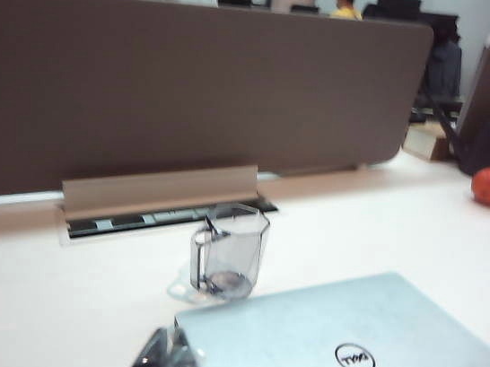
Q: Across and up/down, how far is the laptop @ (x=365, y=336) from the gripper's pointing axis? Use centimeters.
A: 18.0 cm to the right, 29.3 cm down
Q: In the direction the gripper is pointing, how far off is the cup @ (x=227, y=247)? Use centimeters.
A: 31.8 cm
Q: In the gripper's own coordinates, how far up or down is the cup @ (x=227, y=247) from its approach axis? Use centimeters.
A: 22.2 cm down
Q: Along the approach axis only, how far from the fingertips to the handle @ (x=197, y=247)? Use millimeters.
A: 316 mm
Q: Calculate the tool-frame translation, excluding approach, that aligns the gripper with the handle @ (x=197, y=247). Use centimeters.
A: 0.9 cm to the left, 22.1 cm down
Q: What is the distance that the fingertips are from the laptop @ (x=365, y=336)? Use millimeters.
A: 427 mm
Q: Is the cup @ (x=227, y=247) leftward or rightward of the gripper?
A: right
